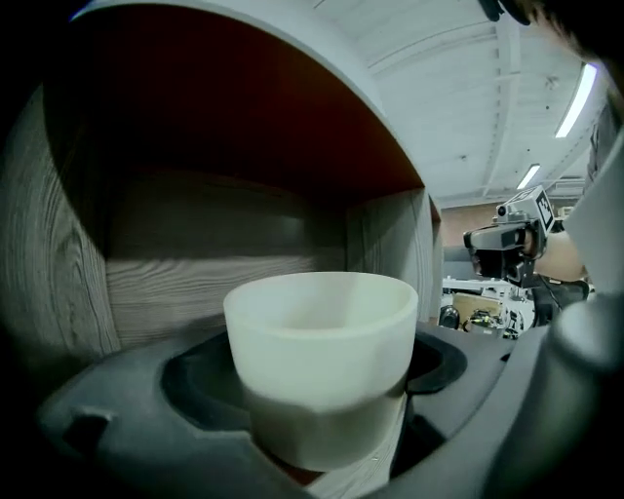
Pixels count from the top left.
> If I'm looking through this camera, how far away is the point at (186, 206), in cm? Answer in JSON.
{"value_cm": 10.4}
> Is the camera closer to the point at (446, 249) than to the point at (439, 163)? Answer in JSON.
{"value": true}
> What depth does the camera see the point at (232, 215) at, in cm? Answer in JSON.
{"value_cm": 13.5}
> Which has the larger depth value, the point at (406, 169) or the point at (423, 141)? Answer in JSON.
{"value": "point at (423, 141)"}
> Guess how far the point at (203, 238) is from the lens. Report lengths in cm. Answer in JSON.
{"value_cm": 11.5}
> I'm wondering how far the point at (232, 215) is from the point at (203, 238). Report lengths in cm. Answer in JSON.
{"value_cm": 3.6}
> Measure the straight-line distance from the point at (439, 163) to the point at (423, 141). Report lengths in cm. Answer in JSON.
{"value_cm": 86.9}
